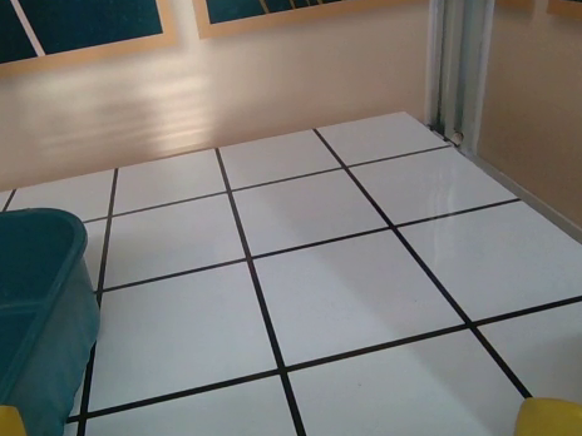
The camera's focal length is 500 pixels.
The camera's distance to point (158, 212) is greater than its distance to point (527, 372) by 163 millimetres.
The distance between the lens and point (20, 333) is 276 millimetres.
Depth-wise, of point (561, 102) and point (389, 45), the nearer is point (561, 102).
The depth of point (129, 115) is 470 millimetres.
The estimated depth of point (15, 117) from the camera is 444 millimetres.
The distance of point (561, 102) from point (129, 115) is about 369 millimetres.
